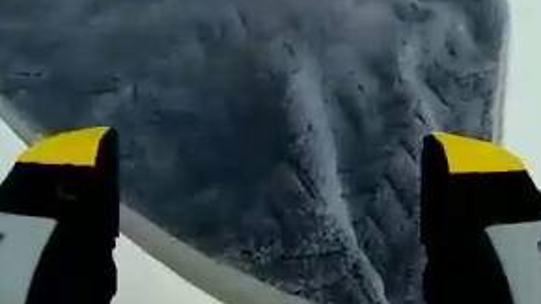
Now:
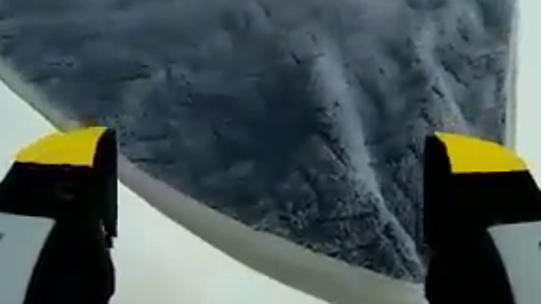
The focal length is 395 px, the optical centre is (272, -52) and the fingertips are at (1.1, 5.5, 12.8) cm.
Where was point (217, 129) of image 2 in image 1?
[184, 148]
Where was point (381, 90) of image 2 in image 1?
[359, 108]
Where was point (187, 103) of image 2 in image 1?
[154, 121]
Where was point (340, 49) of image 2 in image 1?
[319, 63]
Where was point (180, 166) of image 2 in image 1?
[143, 190]
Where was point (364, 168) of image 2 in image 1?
[335, 201]
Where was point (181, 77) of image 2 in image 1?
[148, 93]
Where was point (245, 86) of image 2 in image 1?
[214, 104]
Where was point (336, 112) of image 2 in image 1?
[309, 138]
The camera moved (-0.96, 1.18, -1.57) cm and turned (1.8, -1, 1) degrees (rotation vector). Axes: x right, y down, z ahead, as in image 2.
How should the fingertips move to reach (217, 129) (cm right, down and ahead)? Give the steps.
Match in image 1: (184, 148)
Lens distortion: too large to triangulate
Estimated depth ≈ 17.6 cm
Right of the camera ≈ -2.7 cm
Down from the camera ≈ 8.8 cm
Offset = (right, down, depth) − fingertips = (-2.7, 8.8, 17.6) − (1.1, 5.5, 12.8) = (-3.8, 3.3, 4.8) cm
Between the fingers? no
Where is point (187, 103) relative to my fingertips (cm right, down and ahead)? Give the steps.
Match in image 1: (154, 121)
Lens distortion: too large to triangulate
Estimated depth ≈ 18.9 cm
Right of the camera ≈ -4.4 cm
Down from the camera ≈ 8.0 cm
Offset = (right, down, depth) − fingertips = (-4.4, 8.0, 18.9) − (1.1, 5.5, 12.8) = (-5.5, 2.5, 6.1) cm
Between the fingers? no
